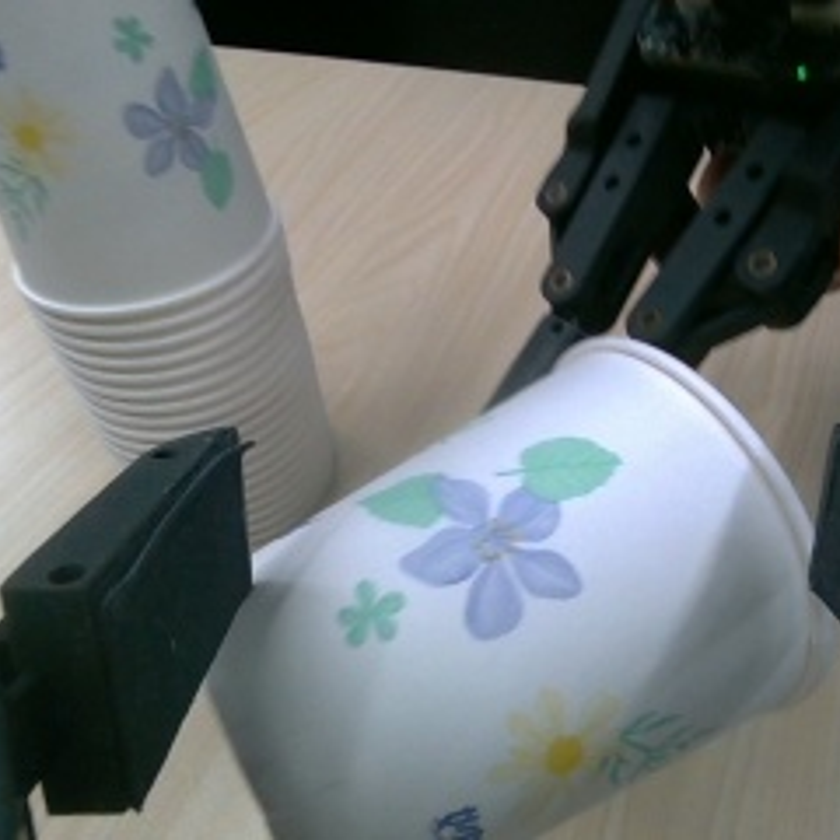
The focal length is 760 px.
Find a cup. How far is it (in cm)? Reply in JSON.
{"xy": [540, 610], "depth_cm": 10.3}
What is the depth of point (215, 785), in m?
0.204
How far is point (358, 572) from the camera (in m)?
0.096
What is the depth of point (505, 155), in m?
0.455
